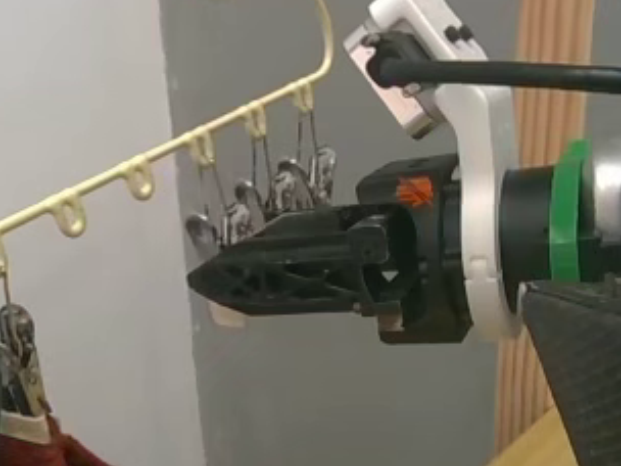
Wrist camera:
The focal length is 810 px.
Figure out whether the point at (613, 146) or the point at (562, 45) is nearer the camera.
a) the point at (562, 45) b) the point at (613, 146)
b) the point at (613, 146)
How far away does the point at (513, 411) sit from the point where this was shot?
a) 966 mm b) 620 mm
b) 620 mm
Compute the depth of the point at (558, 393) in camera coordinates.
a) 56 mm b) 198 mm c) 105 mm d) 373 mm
c) 105 mm
